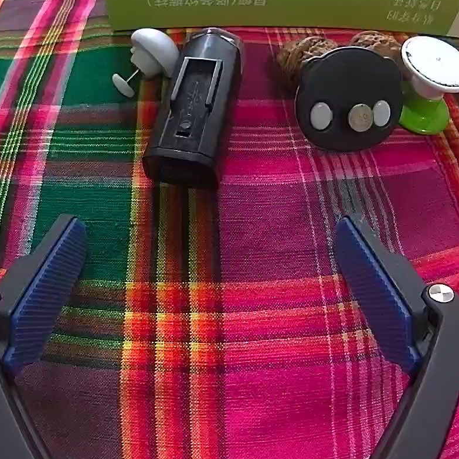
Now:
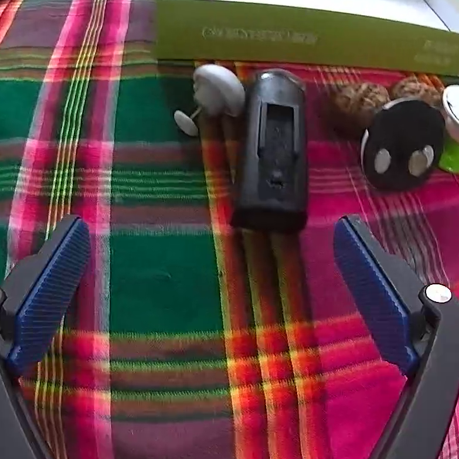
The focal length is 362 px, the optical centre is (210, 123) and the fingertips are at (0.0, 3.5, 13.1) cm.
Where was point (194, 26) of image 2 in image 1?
out of view
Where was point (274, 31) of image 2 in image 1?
out of view
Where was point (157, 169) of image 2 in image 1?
[94, 128]
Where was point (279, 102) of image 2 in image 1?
[203, 58]
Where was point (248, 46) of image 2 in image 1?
[194, 11]
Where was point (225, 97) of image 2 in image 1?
[157, 58]
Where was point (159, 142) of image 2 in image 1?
[99, 104]
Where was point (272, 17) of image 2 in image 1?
out of view
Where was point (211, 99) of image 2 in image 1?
[145, 61]
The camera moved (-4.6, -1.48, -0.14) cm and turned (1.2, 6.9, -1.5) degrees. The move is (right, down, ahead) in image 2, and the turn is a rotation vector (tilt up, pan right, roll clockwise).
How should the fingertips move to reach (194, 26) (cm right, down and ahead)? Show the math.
In image 1: out of view, so can't triangulate
Estimated depth ≈ 16.5 cm
Right of the camera = (x - centre x) × depth / focal length = (194 - 210) × 16.5 / 362 = -0.7 cm
Down from the camera = (y - centre y) × depth / focal length = (26 - 123) × 16.5 / 362 = -4.4 cm
From the fingertips = (right, down, depth) - fingertips = (-0.7, -4.4, 16.5) - (0.0, 3.5, 13.1) = (-0.7, -7.9, 3.4) cm
Would the fingertips close on that exact spot? no
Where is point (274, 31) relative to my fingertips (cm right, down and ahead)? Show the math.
In image 1: out of view, so can't triangulate
Estimated depth ≈ 17.1 cm
Right of the camera ≈ 3.1 cm
Down from the camera ≈ -4.5 cm
From the fingertips = (right, down, depth) - fingertips = (3.1, -4.5, 17.1) - (0.0, 3.5, 13.1) = (3.1, -8.0, 4.0) cm
Would the fingertips close on that exact spot? no
